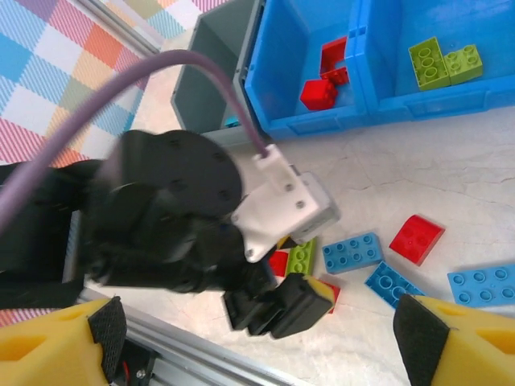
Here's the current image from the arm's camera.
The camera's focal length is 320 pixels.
Prompt: sideways and vertical correction to aim the gripper at the lime green lego located at column 430, row 68?
a) left: 20 cm / up: 4 cm
b) right: 20 cm / up: 4 cm
c) left: 20 cm / down: 4 cm
d) right: 20 cm / down: 4 cm
Response: b)

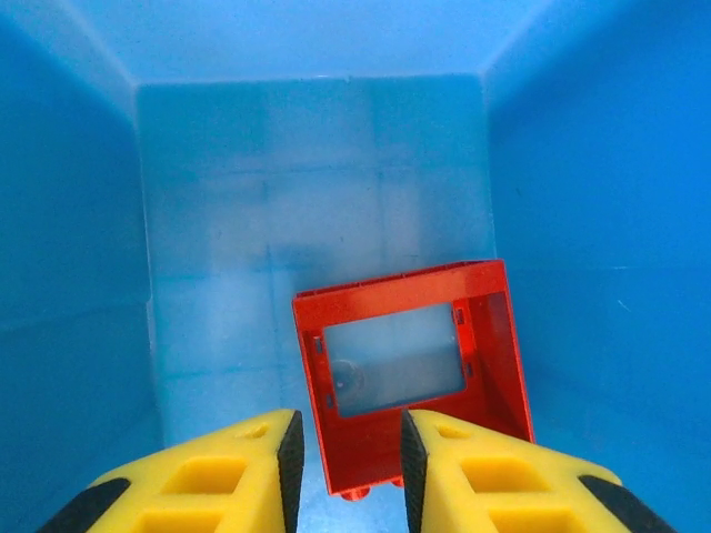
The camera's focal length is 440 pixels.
Prompt: sideways and vertical correction to aim the gripper at the blue bin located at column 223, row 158?
a) right: 4 cm / down: 4 cm
b) left: 4 cm / up: 4 cm
c) right: 4 cm / up: 4 cm
d) left: 4 cm / down: 4 cm
Response: b)

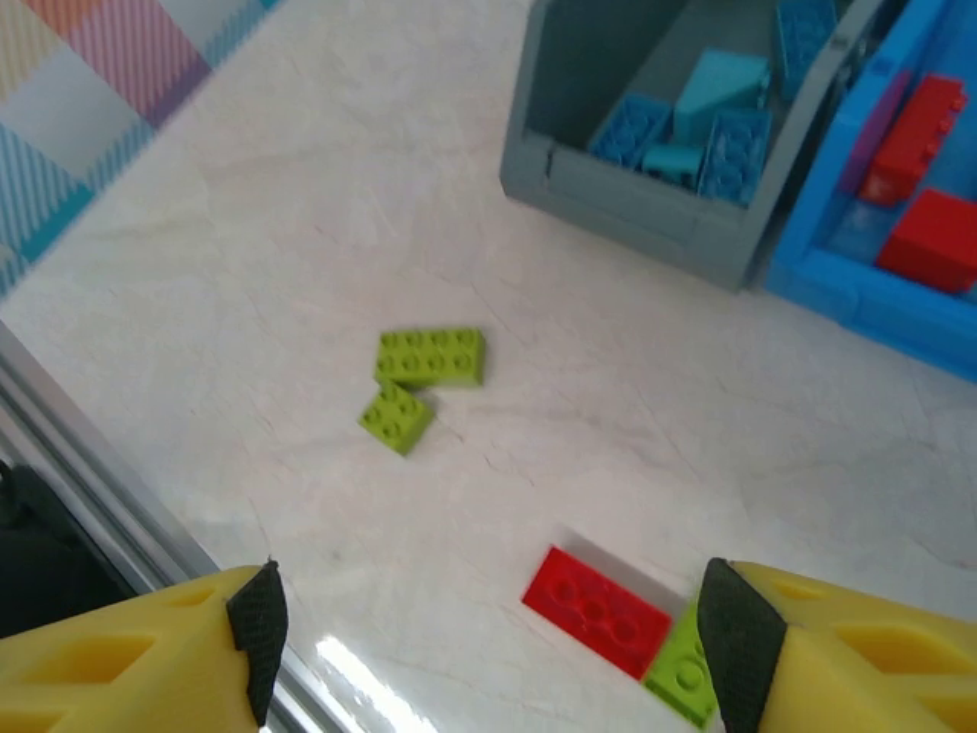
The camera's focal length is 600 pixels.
Prompt: sideways and vertical correction to aim the gripper at the grey bin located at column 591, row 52?
a) right: 6 cm / up: 8 cm
b) right: 6 cm / down: 8 cm
c) left: 6 cm / up: 8 cm
d) left: 6 cm / down: 8 cm
Response: a)

